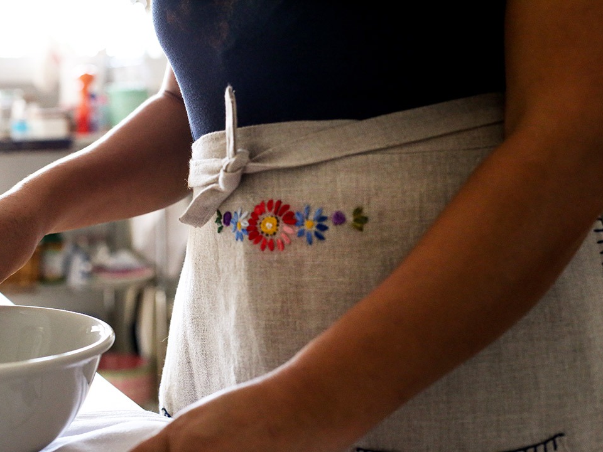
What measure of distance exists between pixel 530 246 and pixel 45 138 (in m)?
2.11

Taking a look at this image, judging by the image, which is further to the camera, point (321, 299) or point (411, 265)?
point (321, 299)

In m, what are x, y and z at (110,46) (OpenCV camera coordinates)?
(-0.71, -0.67, 2.76)

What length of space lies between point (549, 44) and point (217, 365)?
1.16 ft

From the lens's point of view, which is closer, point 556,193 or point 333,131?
point 556,193

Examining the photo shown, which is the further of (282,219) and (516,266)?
(282,219)

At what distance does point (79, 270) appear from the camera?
2.45 meters

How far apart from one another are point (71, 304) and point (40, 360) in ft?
7.98

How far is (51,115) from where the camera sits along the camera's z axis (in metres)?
2.33

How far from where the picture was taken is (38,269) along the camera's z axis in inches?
94.7

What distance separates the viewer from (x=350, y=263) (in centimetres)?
53

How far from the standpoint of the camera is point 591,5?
1.43 feet

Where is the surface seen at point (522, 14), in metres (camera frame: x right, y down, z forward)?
(0.14, -0.13, 0.47)

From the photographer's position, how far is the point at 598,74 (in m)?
0.43

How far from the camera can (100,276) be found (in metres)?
2.47

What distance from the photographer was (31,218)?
2.17ft

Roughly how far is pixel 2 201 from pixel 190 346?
209mm

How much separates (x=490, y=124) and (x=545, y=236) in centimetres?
15

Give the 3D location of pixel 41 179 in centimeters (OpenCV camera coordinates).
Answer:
(-24, -4, 69)

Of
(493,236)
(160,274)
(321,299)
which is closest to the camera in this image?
(493,236)

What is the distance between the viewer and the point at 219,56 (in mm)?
574

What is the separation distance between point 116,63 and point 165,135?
1.98m

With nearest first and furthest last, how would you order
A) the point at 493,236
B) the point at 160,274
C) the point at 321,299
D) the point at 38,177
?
the point at 493,236 → the point at 321,299 → the point at 38,177 → the point at 160,274
